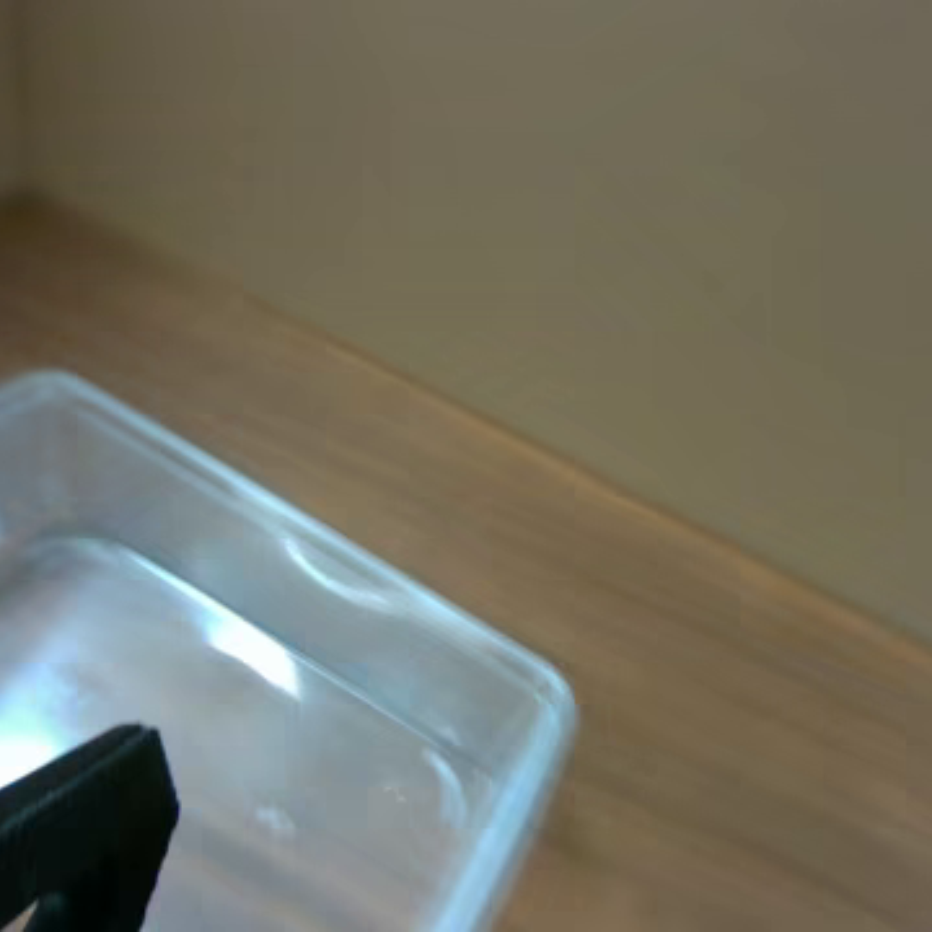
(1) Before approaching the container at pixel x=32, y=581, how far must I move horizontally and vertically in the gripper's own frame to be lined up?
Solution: Left by 28.7 centimeters, down by 17.4 centimeters
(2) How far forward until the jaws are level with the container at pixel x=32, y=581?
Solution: 29.6 centimeters
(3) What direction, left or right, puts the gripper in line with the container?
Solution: Left
